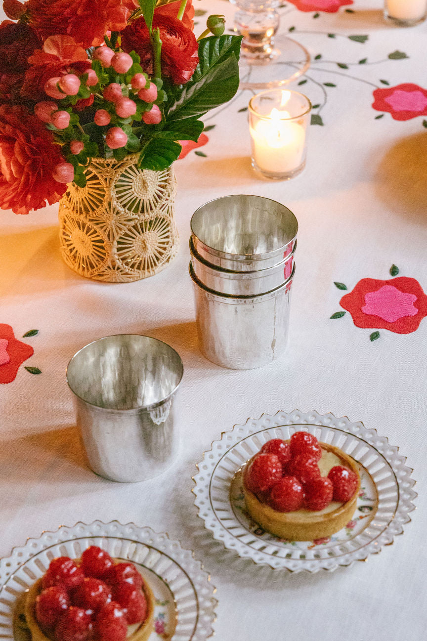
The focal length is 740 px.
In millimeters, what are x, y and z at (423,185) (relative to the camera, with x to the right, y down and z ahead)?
(291, -187, 1023)

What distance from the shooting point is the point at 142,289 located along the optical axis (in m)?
0.88

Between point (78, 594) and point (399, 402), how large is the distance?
37 centimetres

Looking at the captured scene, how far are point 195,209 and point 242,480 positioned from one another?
1.57ft

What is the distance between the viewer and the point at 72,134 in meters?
0.70

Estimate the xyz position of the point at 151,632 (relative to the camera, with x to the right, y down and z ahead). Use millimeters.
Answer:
(-43, 219, 527)

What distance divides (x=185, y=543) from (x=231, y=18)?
113 cm

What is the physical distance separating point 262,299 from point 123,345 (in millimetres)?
142

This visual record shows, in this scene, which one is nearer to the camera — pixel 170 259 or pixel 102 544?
pixel 102 544

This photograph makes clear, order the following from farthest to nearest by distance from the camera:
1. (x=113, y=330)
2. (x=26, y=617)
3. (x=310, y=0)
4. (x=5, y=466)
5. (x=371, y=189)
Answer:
1. (x=310, y=0)
2. (x=371, y=189)
3. (x=113, y=330)
4. (x=5, y=466)
5. (x=26, y=617)

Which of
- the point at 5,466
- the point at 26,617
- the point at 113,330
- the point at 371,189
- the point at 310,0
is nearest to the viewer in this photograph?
the point at 26,617

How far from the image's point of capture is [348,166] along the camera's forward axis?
42.0 inches

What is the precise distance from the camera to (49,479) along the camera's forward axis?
0.67 meters

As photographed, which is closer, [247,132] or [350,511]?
[350,511]

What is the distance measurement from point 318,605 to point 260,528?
72 millimetres

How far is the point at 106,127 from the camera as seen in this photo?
0.74 m

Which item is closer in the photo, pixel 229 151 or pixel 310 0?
pixel 229 151

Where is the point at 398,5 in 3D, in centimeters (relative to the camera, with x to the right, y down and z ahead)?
(34, -58, 136)

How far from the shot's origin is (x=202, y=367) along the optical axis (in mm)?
782

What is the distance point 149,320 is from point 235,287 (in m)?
0.16

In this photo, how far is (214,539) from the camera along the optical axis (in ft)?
2.01

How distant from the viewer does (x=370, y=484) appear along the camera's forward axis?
619 millimetres

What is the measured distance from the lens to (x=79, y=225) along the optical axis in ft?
2.77
